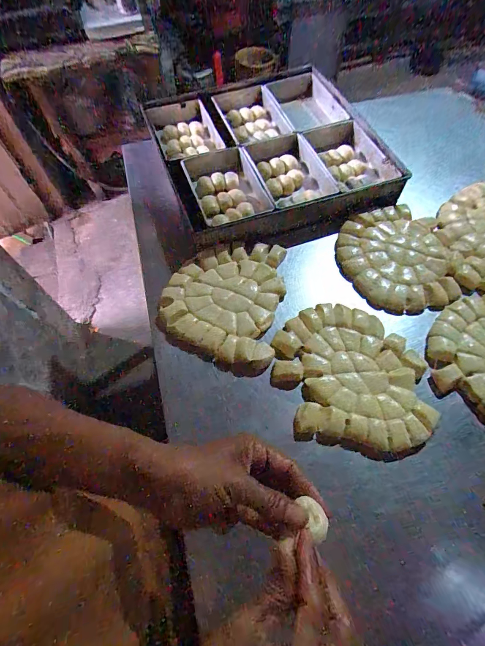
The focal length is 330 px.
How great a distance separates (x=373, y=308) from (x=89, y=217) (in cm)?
173.4

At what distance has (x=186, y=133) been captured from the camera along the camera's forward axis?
2.548 ft

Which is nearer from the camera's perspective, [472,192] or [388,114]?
[472,192]

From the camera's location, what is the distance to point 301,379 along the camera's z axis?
20.11 inches

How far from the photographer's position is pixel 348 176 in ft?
2.311

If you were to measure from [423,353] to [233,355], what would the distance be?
30.0 centimetres

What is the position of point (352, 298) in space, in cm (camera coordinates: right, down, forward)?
(19.1, -4.2, 58.0)

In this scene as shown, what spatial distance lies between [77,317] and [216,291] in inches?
48.49

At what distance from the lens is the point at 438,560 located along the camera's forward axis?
40.9 centimetres

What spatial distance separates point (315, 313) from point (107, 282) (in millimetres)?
1426

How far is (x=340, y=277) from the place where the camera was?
0.604 meters

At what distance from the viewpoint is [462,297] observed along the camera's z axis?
0.568m

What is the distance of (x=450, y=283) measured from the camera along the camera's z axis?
57.9 cm

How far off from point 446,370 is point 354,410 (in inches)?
6.40

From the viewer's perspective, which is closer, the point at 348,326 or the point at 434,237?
the point at 348,326

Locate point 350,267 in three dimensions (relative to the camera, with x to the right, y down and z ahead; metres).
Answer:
(0.197, -0.102, 0.605)

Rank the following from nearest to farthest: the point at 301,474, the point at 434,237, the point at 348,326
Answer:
the point at 301,474, the point at 348,326, the point at 434,237

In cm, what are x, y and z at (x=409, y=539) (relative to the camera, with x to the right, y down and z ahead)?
(21.1, 27.5, 42.1)

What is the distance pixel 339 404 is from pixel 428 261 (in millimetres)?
321

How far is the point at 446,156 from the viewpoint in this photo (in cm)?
109.6

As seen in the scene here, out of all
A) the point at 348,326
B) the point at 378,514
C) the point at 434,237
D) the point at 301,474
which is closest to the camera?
the point at 301,474

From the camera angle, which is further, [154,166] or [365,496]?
[154,166]

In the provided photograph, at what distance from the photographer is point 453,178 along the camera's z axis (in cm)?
114.7
